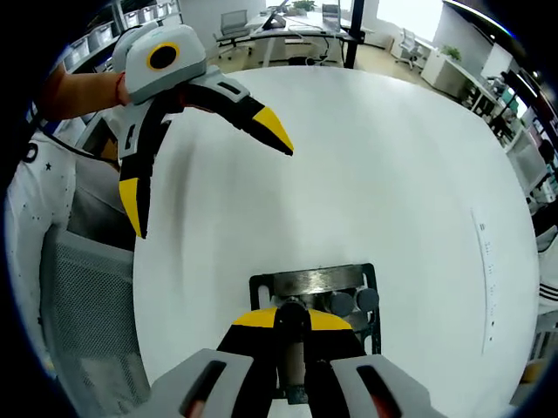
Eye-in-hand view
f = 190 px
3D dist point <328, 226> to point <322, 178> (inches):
2.6
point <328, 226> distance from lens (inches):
8.2
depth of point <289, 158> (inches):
9.6
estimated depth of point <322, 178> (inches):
9.1
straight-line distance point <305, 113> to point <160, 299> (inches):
14.1
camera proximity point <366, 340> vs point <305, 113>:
point <366, 340>
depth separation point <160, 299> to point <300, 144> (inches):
2.9
